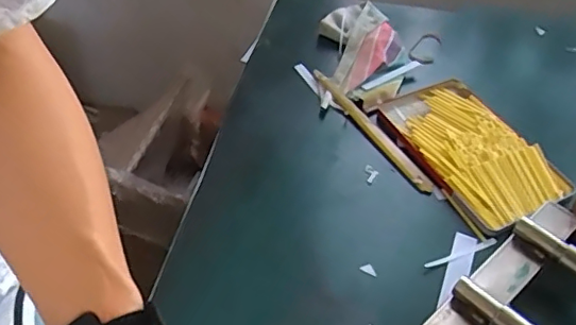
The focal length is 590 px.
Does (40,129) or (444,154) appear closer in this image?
(40,129)

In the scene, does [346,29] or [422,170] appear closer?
[422,170]

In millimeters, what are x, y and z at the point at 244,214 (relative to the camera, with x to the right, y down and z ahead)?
(-42, 50, 576)

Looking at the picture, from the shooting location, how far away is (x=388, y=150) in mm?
635

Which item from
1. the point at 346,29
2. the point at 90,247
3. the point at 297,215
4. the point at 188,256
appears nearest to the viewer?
the point at 90,247

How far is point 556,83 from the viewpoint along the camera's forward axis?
0.838 metres

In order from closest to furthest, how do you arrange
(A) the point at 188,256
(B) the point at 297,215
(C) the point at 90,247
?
(C) the point at 90,247
(A) the point at 188,256
(B) the point at 297,215

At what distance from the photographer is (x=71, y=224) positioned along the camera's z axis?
28.9 cm

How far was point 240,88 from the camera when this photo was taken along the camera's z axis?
0.710 meters

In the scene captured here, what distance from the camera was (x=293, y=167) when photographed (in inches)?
24.82

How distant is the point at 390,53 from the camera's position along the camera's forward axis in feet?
2.440

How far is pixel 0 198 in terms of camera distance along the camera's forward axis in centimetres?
30.0

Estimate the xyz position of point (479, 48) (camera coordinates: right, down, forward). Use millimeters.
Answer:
(296, -176, 904)

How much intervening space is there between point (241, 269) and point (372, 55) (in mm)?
326

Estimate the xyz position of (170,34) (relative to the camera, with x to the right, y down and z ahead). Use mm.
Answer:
(-330, -360, 1661)

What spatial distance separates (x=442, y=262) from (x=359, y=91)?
0.239 metres

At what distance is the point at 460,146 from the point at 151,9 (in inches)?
50.69

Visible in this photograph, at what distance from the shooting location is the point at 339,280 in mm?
530

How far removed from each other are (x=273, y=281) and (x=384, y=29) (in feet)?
1.261

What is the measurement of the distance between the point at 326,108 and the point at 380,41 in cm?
12.2

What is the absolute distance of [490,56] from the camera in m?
0.896

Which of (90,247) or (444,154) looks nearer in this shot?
(90,247)

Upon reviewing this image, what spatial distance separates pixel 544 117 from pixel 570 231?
1.237 feet
